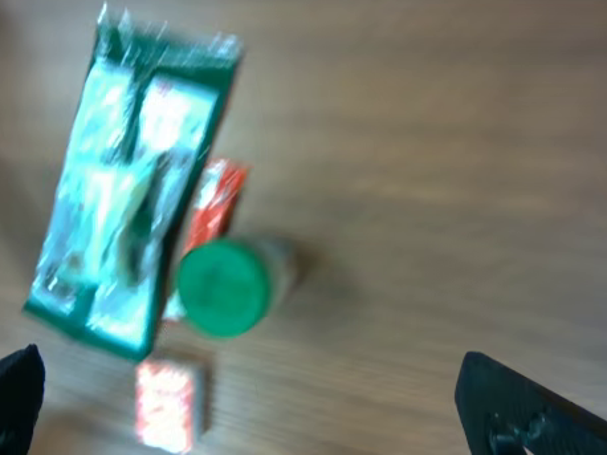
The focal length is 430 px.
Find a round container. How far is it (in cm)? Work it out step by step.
Position in the image: (237, 269)
Edge pixels: (232, 239), (241, 333)
Apparent size = √((241 - 232)² + (333 - 239)²) = 94 px
True size ≈ 6.1 cm
Distance = focal length × true size / apparent size = 430 × 6.1 / 94 = 27.9 cm
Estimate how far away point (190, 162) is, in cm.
36.4
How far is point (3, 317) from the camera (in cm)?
46.6
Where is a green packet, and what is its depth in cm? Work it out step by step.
Position in the image: (158, 82)
Edge pixels: (81, 341), (171, 34)
Apparent size = √((171 - 81)² + (341 - 34)²) = 320 px
True size ≈ 29.6 cm
Distance = focal length × true size / apparent size = 430 × 29.6 / 320 = 39.8 cm
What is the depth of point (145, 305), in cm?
38.5
